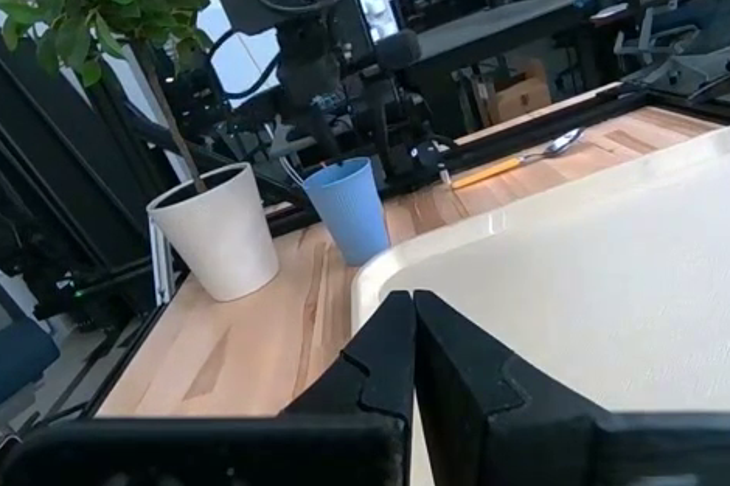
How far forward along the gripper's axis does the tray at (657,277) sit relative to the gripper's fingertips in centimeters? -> 24.4 cm ahead.
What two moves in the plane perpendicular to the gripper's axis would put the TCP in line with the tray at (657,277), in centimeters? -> Move 21.0 cm to the right and 11.5 cm down.
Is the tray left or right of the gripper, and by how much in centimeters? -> About 21.0 cm to the right.
